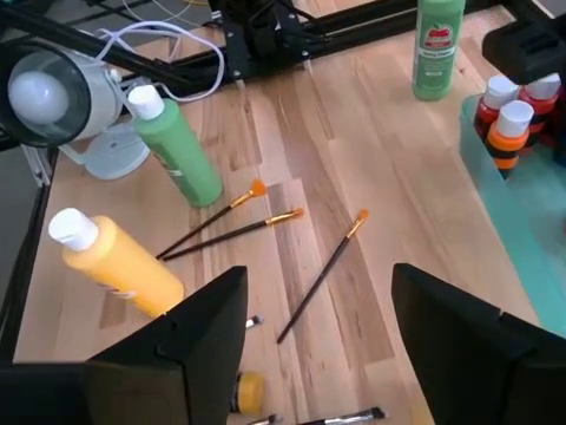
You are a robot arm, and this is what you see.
Input: Where along the depth axis is the small mustard-yellow paint bottle at column 103, row 253, counting from the camera? Measure in inches. Format: JSON
Output: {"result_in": 12}
Input: By how much, and which way, is the small mustard-yellow paint bottle at column 103, row 253 off to the side of the gripper? Measure in inches. Format: JSON Positive means left.
Output: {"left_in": 6}
Input: distance from camera to the white cap at column 72, row 229? Measure in inches. Format: JSON
Output: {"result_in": 11}
Input: How far sideways must you move the gripper to be aligned with the white cap at column 72, row 229? Measure in inches. Format: JSON Use signs: + is left.
Output: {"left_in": 7}
